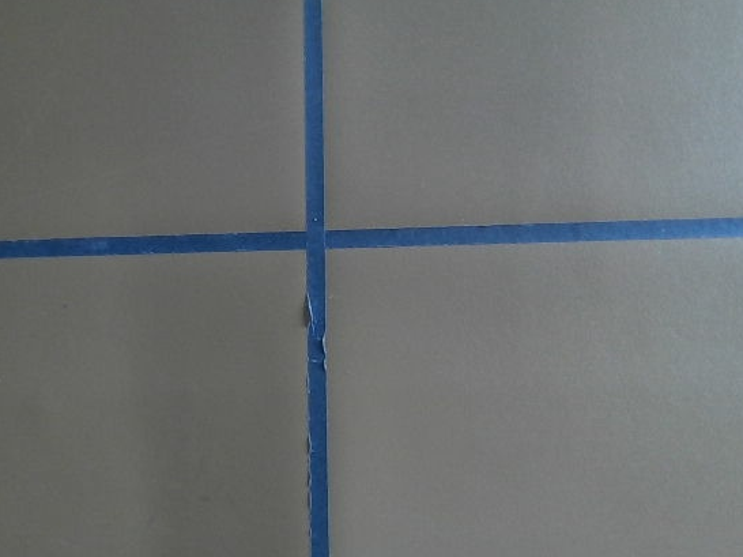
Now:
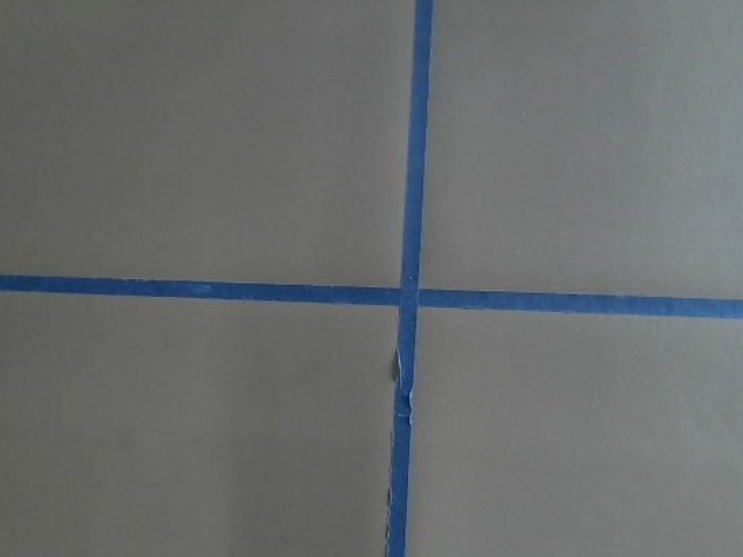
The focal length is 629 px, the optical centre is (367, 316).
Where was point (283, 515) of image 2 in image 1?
[202, 472]
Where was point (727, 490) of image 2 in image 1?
[639, 410]
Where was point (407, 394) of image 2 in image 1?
[320, 339]
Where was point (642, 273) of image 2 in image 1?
[548, 199]
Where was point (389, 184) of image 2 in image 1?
[287, 122]
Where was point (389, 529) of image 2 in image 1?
[311, 476]
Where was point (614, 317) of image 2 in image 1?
[522, 246]
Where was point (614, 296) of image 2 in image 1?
[521, 224]
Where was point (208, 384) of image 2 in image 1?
[113, 345]
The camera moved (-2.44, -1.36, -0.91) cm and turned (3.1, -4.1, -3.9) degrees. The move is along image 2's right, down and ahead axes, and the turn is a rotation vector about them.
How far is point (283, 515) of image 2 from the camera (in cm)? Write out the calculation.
Match in image 1: (202, 472)
Lens distortion: small
Corrected for the turn = (202, 472) rotated by (-3.1, 4.1, 3.9) degrees = (236, 496)
Shift in x = 236 − 283 = -47 px
Pixels from centre = 236 − 367 = -131 px
Depth = (focal length × move right − pixels from centre × move ahead) ÷ shift = (629 × (-2.44) − (-131) × (-0.91)) ÷ (-47) = (-1534.76 − 119.21) ÷ (-47) = -1653.97 ÷ (-47) = 35.2 cm
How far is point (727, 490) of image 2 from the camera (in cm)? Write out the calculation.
Match in image 1: (639, 410)
Lens distortion: small
Corrected for the turn = (639, 410) rotated by (-3.1, 4.1, 3.9) degrees = (689, 470)
Shift in x = 689 − 727 = -38 px
Pixels from centre = 689 − 367 = 322 px
Depth = (focal length × move right − pixels from centre × move ahead) ÷ shift = (629 × (-2.44) − 322 × (-0.91)) ÷ (-38) = (-1534.76 − (-293.02)) ÷ (-38) = -1241.74 ÷ (-38) = 32.7 cm
